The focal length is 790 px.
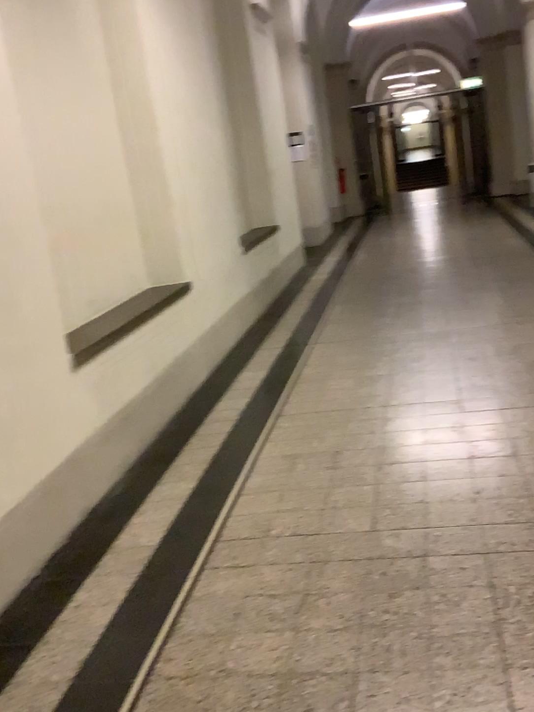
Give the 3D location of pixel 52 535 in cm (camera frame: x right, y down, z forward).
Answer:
(-85, 71, 320)

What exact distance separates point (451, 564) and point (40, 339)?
179 centimetres

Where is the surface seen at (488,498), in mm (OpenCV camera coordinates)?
(868, 556, 3090)

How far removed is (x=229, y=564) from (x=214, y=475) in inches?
34.3

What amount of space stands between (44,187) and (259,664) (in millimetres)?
2404

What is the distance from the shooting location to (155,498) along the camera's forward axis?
3.61 meters

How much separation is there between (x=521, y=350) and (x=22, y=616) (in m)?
3.35

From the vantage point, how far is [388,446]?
12.4ft

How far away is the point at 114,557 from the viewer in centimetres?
311

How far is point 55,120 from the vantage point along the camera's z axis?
401 cm

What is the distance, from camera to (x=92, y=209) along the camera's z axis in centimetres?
439

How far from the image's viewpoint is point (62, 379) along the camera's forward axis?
133 inches

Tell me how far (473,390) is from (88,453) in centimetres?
209

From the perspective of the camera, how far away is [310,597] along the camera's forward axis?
2617 mm

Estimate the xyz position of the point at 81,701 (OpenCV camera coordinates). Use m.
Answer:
(-0.52, 0.97, 2.30)

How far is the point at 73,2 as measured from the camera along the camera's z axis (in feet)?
14.3

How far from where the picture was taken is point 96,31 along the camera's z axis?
4.65 m

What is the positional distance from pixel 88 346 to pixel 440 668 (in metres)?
2.19
